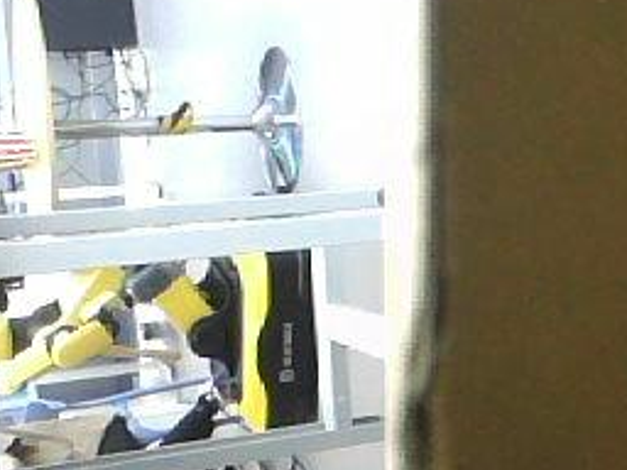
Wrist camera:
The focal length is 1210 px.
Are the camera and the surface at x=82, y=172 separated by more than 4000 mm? Yes.
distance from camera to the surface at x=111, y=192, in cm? 551.0 cm.
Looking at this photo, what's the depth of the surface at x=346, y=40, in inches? 121.7 in.
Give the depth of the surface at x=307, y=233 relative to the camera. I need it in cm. 201.9 cm.
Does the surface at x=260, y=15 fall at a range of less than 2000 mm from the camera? No.
